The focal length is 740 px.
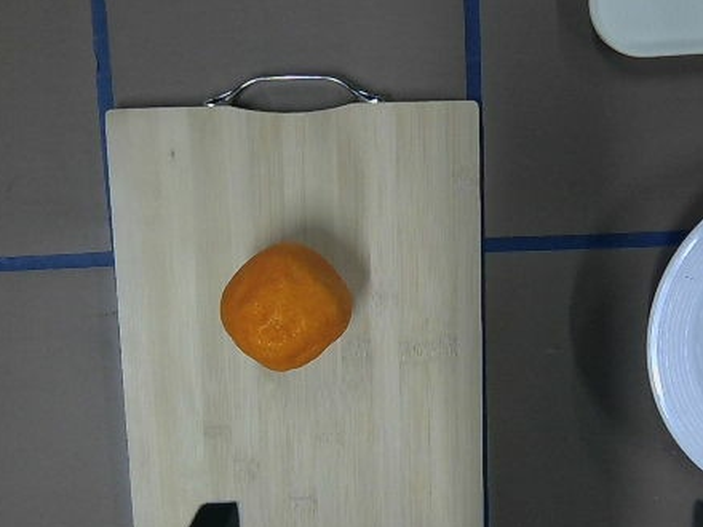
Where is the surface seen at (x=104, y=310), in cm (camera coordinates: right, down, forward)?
(-17.0, 3.2, 52.4)

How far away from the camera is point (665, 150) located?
472 mm

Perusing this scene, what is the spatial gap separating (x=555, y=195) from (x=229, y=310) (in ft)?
0.731

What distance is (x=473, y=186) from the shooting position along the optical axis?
18.85 inches

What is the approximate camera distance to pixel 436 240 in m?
0.486

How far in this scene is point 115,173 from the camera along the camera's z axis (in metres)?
0.500

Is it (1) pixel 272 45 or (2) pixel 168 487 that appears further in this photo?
(2) pixel 168 487

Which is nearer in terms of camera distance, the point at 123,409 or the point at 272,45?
the point at 272,45

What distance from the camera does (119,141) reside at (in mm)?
497

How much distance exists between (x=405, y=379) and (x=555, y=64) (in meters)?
0.230

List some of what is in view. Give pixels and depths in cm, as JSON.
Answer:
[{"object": "orange", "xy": [288, 307], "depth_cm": 42.8}]

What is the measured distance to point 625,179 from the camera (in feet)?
1.567

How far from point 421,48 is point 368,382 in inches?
8.82

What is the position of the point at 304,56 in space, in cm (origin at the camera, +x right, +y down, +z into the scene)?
(-3.1, -13.6, 48.7)

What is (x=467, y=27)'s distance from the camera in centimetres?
47.5

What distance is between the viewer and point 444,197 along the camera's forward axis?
1.580 feet

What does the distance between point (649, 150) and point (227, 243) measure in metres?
0.285
